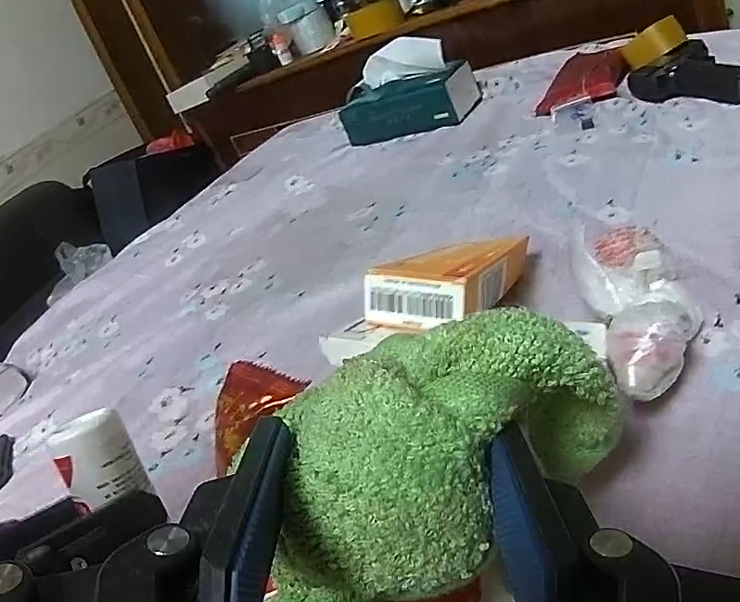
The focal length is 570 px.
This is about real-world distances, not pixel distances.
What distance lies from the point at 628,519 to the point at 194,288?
426 mm

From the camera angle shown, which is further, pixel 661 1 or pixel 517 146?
pixel 661 1

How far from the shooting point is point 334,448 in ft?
0.36

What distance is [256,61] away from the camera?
3.890ft

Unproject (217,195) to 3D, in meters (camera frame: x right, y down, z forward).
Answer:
(-0.211, -0.145, 0.758)

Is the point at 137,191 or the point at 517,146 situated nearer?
the point at 517,146

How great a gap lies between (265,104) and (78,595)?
1.26 meters

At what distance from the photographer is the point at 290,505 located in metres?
0.11

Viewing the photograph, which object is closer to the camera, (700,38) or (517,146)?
(517,146)

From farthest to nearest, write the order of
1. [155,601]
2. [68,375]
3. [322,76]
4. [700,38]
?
[322,76], [700,38], [68,375], [155,601]

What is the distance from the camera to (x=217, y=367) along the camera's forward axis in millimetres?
371

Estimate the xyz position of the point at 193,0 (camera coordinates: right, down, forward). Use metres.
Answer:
(-0.491, -0.821, 1.358)

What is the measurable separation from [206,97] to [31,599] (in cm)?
131.4

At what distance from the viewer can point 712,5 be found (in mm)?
672

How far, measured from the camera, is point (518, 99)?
576 mm

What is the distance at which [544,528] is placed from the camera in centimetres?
8.0

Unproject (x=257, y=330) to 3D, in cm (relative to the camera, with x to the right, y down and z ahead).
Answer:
(-7.8, 2.1, 39.0)

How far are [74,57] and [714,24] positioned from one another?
1.75 meters

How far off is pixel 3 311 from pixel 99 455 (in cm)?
136.1

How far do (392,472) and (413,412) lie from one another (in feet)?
0.04

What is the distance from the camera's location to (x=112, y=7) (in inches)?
53.83

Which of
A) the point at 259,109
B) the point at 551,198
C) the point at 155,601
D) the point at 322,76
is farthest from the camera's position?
the point at 259,109

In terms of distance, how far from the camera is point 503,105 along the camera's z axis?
58.4 centimetres
